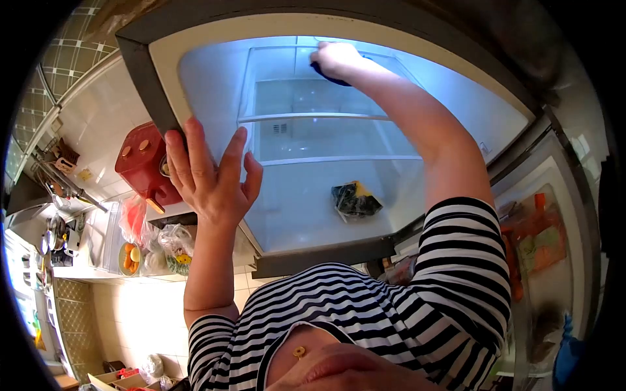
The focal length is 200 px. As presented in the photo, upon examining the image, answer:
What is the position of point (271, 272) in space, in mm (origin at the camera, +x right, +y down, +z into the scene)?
(-121, 205, 595)

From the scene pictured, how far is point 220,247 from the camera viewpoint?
0.828ft

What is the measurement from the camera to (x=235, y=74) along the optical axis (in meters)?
0.31

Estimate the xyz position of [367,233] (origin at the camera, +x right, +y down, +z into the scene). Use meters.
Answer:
(0.235, 0.107, 0.793)

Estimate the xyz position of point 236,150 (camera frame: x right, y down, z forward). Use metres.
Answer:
(-0.076, -0.059, 0.195)

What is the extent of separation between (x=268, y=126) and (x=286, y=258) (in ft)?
1.64

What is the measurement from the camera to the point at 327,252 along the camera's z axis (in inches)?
24.82

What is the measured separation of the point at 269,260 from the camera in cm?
62.4

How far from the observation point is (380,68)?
255 millimetres

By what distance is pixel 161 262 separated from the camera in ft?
2.67

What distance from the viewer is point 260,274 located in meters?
0.61

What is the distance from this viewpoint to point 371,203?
617 mm

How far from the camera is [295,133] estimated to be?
774 mm
